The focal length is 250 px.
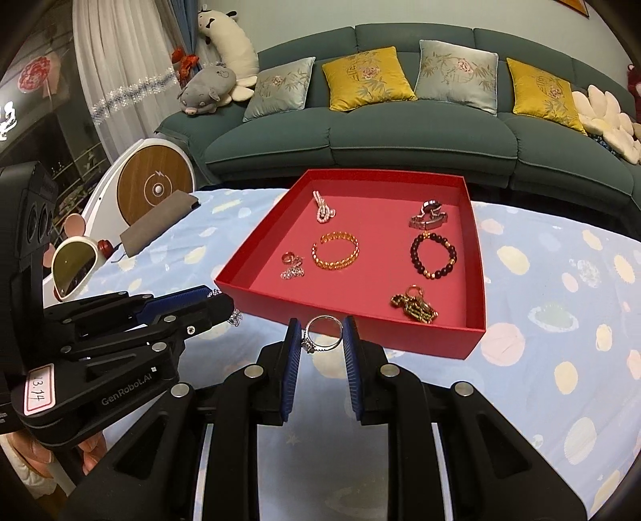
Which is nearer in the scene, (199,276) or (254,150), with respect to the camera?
(199,276)

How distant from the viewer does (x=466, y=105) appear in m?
0.81

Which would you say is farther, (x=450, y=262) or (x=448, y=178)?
(x=448, y=178)

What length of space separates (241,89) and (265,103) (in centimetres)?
26.6

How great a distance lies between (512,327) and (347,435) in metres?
0.18

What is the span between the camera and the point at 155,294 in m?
0.31

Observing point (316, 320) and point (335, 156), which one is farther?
point (335, 156)

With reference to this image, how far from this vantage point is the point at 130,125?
100.2 centimetres

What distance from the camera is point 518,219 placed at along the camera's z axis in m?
0.27

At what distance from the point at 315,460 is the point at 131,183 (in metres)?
1.21

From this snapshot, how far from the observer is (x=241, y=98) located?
4.006 ft

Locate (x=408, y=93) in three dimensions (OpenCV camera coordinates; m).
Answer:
(0.416, -0.787, 0.916)

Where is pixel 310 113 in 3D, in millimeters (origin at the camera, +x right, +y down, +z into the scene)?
(-47, -688, 1014)

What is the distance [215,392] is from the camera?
71mm

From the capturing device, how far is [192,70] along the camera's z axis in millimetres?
1158

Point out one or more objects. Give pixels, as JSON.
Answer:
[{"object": "silver ring", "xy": [323, 336]}, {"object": "red tray", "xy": [361, 323]}]

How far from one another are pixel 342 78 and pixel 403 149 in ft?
1.98

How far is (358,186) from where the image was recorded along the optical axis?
36.3 centimetres
